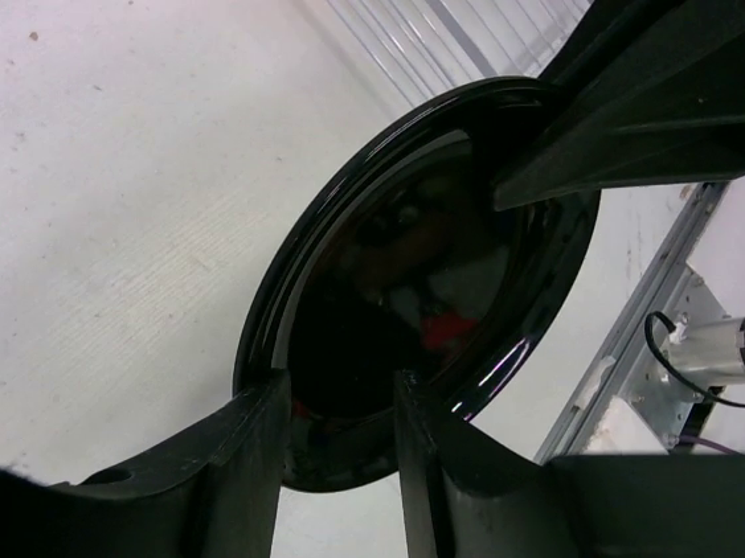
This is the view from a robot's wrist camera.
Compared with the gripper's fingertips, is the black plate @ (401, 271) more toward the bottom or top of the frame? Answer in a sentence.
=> The black plate @ (401, 271) is nearer the top of the frame than the gripper's fingertips.
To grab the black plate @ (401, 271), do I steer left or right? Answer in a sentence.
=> From the hand's current position, the black plate @ (401, 271) is to the right.
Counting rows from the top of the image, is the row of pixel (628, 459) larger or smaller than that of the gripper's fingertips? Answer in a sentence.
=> The row number is larger for pixel (628, 459).
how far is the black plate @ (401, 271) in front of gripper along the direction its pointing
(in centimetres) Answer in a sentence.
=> The gripper's remaining advance to be level with the black plate @ (401, 271) is 4.1 centimetres.
